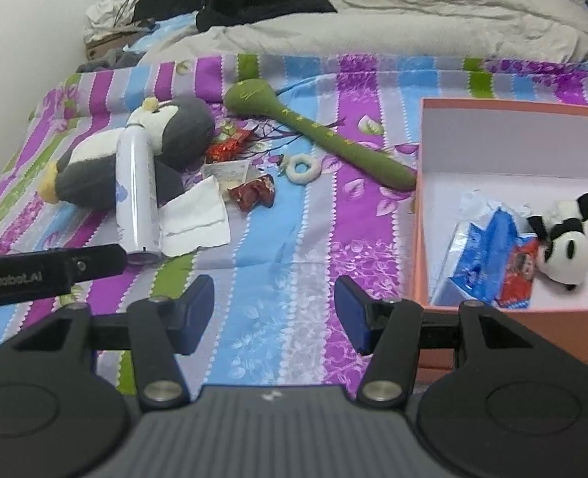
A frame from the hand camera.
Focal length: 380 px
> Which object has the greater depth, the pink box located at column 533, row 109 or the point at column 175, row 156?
point at column 175, row 156
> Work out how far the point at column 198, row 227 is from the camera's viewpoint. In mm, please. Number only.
504
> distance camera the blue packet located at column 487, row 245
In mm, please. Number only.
329
